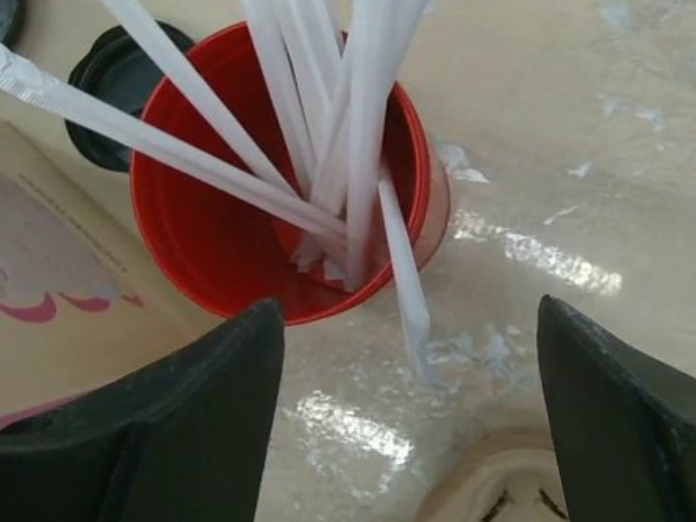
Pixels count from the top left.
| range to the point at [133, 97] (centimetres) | 38.1 |
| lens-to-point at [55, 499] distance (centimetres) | 6.0 |
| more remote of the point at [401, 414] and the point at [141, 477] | point at [401, 414] |
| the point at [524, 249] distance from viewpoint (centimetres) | 34.2 |
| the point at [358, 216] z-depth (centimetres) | 26.1 |
